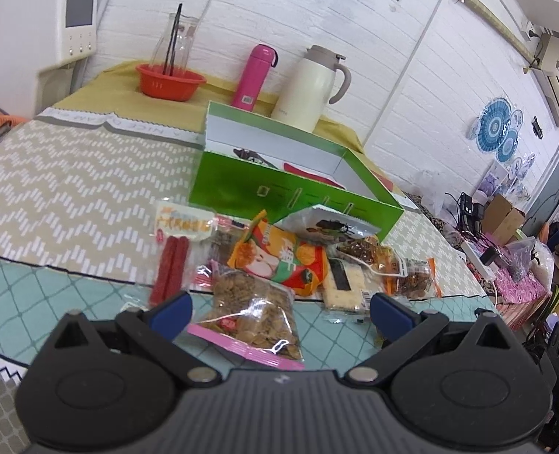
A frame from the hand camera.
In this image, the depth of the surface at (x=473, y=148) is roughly 1.060 m.
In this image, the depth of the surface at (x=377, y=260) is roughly 0.324 m.
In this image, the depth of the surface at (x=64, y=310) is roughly 0.140 m.
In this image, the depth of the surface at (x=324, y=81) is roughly 0.658 m.
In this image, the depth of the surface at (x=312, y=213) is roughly 0.254 m.
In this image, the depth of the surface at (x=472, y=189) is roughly 1.238 m.
